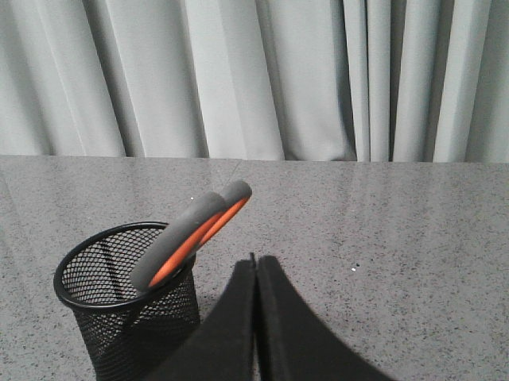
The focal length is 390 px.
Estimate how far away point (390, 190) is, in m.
0.52
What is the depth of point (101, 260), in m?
0.29
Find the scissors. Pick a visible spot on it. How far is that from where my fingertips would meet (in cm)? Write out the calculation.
Where the fingertips would meet: at (259, 287), depth ≈ 11.7 cm
Scissors: at (179, 242), depth ≈ 19.1 cm
Forward = object depth - fingertip depth = 19.1 - 11.7 = 7.4 cm
Right of the fingertips ≈ -3.9 cm
Down from the fingertips ≈ -0.2 cm
Straight-line distance = √(forward² + right² + down²) = √(7.4² + (-3.9)² + (-0.2)²) = 8.4 cm
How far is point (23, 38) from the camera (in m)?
0.68
